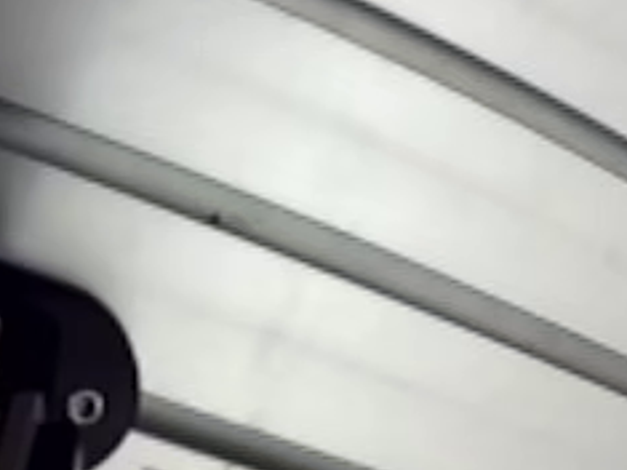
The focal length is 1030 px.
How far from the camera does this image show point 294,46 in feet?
0.728

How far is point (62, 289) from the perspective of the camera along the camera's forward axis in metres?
0.214

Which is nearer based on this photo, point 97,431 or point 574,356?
point 97,431

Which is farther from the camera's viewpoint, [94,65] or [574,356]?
[574,356]

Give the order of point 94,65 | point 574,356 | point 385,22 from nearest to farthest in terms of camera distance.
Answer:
point 94,65 < point 385,22 < point 574,356

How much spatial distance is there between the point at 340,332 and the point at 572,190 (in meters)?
0.068

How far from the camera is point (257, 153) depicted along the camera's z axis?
0.224m

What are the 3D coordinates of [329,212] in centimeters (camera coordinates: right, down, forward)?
(0.4, -0.5, 23.0)

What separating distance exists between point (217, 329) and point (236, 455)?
1.32 inches

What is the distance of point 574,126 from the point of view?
251mm

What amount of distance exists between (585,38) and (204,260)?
10.7 cm

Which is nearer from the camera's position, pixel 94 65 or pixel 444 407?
pixel 94 65

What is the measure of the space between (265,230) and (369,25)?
53 millimetres

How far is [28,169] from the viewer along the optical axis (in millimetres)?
210

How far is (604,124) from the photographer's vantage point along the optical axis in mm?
247

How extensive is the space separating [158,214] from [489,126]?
0.262 ft

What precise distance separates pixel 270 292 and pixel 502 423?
0.233ft

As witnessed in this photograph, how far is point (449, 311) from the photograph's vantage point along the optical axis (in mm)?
250

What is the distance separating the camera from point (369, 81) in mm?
228

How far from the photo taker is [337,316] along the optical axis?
0.235 m

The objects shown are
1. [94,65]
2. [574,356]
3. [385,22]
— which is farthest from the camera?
[574,356]

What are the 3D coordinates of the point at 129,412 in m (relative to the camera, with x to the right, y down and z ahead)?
(-0.039, 0.038, 0.214)

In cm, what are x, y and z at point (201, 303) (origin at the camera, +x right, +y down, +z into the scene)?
(-2.5, 1.5, 22.6)
